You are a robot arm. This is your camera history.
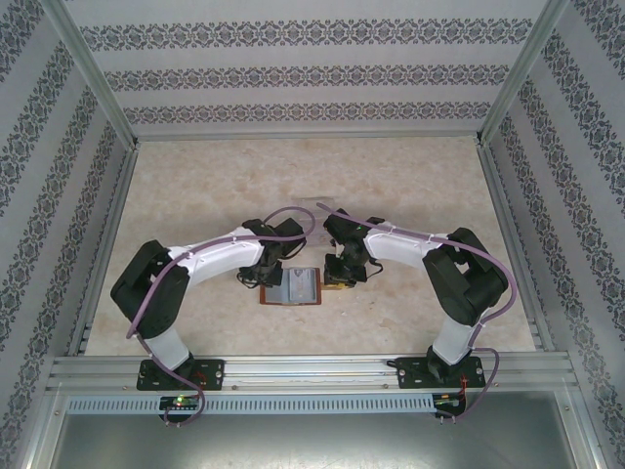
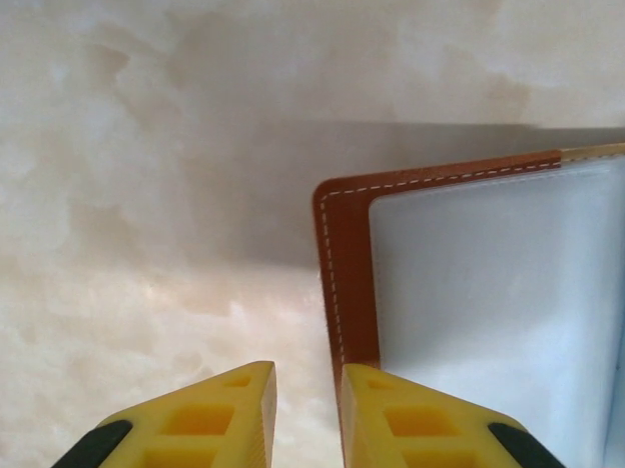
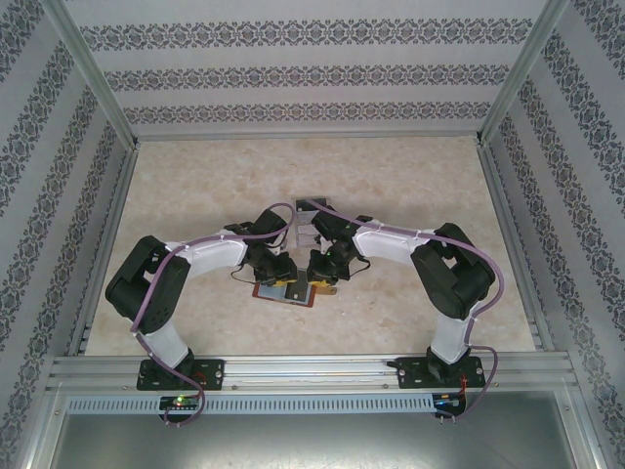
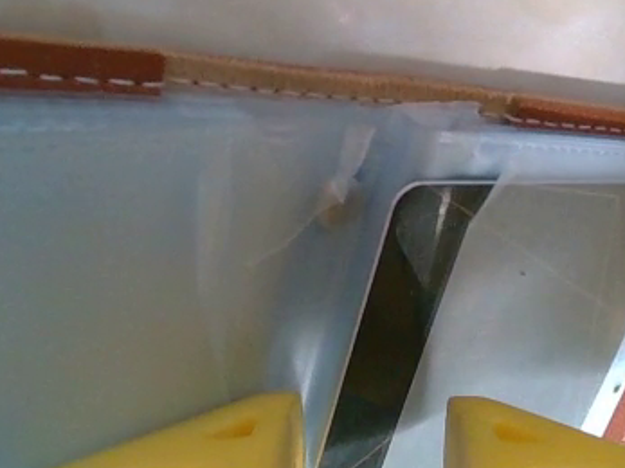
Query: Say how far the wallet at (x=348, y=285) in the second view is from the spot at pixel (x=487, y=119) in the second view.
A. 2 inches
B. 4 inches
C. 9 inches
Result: A.
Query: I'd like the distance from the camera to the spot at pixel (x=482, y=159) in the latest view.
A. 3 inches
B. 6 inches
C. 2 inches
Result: A.
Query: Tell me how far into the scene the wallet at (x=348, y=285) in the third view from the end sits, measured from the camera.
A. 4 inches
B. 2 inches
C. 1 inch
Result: A.
